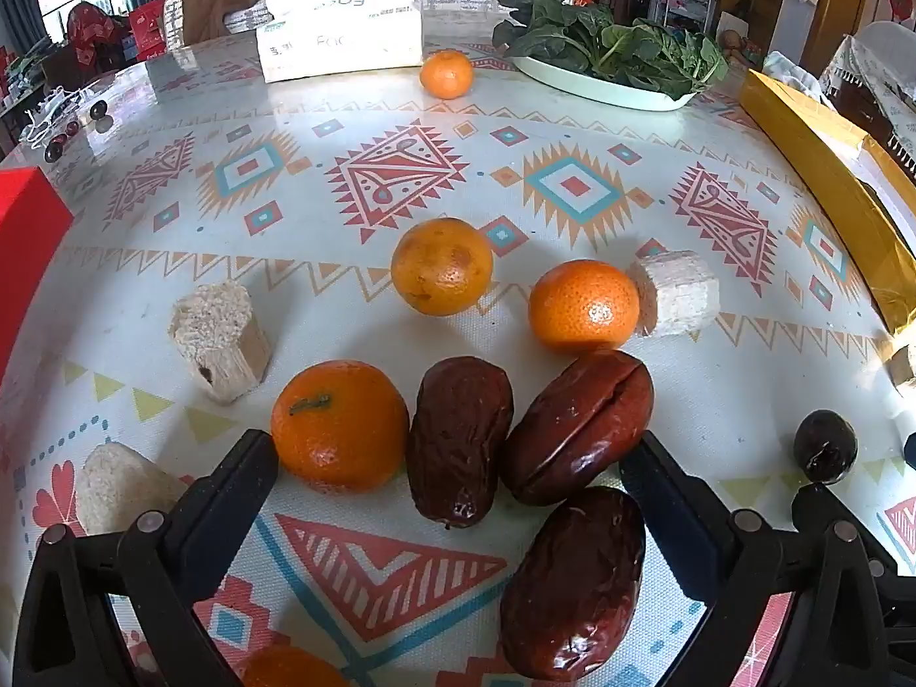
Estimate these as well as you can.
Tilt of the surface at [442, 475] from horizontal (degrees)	21
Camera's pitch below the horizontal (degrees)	58
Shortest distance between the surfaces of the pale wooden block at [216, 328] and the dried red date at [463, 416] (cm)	5.6
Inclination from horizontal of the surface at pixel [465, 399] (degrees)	3
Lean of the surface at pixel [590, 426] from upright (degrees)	72
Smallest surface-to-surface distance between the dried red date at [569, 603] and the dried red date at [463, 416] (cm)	1.4
